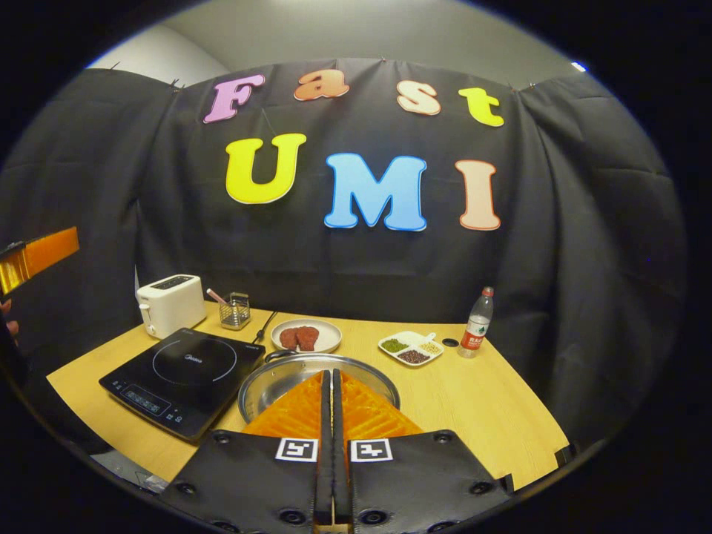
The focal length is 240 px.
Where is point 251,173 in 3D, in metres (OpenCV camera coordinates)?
(-0.395, -0.416, 0.796)

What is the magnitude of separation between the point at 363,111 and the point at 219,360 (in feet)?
3.397

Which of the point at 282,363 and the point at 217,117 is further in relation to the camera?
the point at 217,117

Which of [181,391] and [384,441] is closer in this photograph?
[384,441]

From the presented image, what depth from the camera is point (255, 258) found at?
0.857 m

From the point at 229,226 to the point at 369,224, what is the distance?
546mm

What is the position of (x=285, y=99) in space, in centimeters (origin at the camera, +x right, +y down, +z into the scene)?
(-27.1, -81.4, 74.1)

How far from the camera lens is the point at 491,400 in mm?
393

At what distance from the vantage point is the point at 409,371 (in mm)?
541

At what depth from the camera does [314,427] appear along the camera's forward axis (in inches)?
3.15

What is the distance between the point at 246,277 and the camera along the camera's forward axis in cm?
86.9

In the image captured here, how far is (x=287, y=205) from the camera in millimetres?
822

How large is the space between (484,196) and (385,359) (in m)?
0.744

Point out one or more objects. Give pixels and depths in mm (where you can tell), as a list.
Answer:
- wire utensil holder [235,311]
- round steel pot [280,374]: 403 mm
- water bottle [478,322]
- wooden table [486,415]: 343 mm
- white toaster [171,302]: 502 mm
- black induction cooktop [186,369]: 341 mm

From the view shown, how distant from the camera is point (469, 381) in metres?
0.477

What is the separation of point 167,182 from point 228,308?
2.421ft

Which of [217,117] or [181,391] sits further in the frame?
[217,117]

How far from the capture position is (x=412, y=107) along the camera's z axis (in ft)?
2.445
